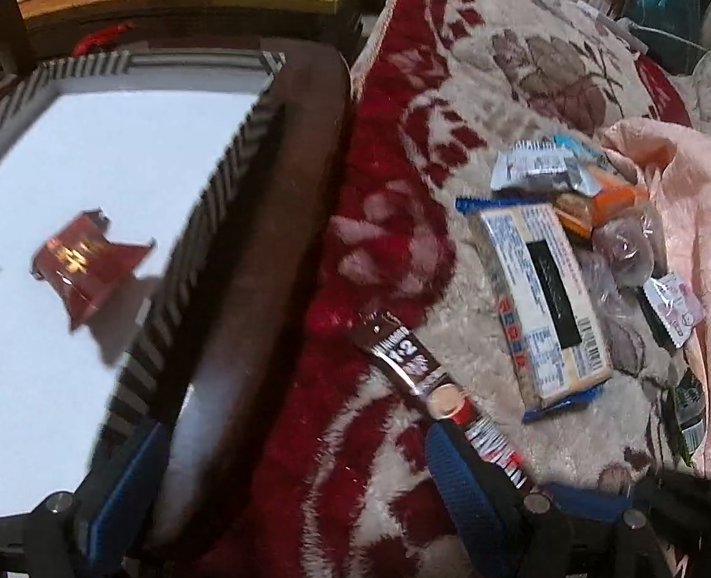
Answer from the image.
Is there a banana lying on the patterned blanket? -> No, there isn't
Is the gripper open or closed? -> The gripper is open, with its two fingers spread apart.
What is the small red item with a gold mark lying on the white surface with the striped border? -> A crumpled red wrapper or packet
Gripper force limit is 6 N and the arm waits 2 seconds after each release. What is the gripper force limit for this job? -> The gripper force limit is 6 N.
Of the spot at x=265, y=240 and the red snack packet at x=87, y=265, which has the smaller depth? -> red snack packet
